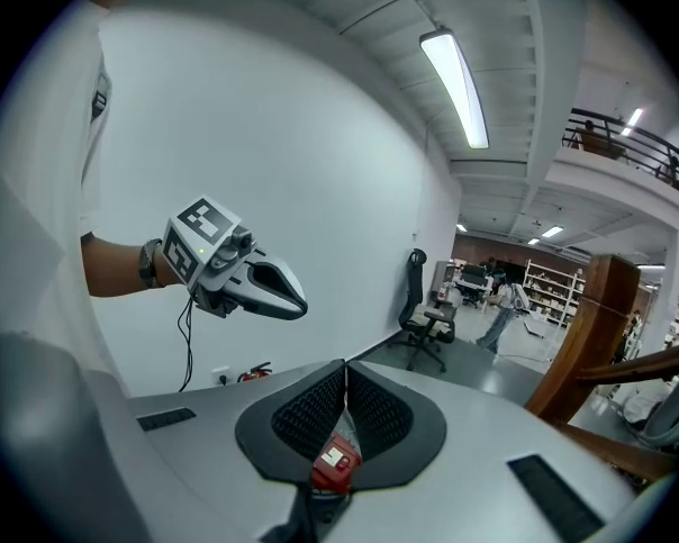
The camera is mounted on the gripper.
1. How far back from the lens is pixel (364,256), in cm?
approx. 122.3 cm
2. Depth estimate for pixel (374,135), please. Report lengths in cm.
approx. 98.2 cm
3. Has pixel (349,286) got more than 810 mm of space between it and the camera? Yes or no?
yes
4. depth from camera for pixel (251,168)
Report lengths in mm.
approx. 611 mm
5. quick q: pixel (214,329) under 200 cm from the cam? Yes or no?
yes
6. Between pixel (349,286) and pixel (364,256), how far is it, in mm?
approx. 242 mm
